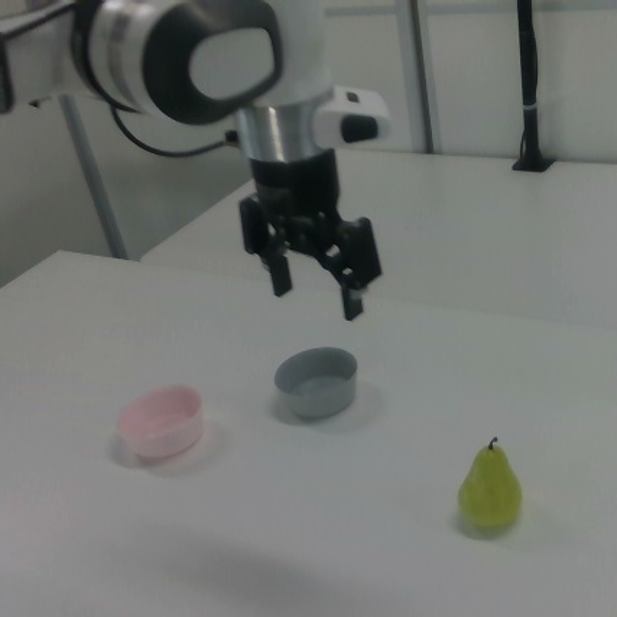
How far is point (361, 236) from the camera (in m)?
0.77
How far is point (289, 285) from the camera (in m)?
0.88
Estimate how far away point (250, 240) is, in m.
0.85
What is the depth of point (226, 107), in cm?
64.4
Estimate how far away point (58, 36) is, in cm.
65.7
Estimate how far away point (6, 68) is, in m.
0.63
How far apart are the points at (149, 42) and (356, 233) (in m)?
0.24
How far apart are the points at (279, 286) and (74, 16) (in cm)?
31.2
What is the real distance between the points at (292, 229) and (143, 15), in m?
0.24
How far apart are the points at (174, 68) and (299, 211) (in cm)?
18.4
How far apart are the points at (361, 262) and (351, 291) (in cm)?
4.1
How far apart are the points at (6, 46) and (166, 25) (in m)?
0.13
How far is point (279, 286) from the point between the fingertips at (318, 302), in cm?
4.5
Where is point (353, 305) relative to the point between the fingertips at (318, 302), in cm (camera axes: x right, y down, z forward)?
3.7, 0.5, -4.1
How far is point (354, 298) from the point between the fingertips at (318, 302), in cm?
6.2
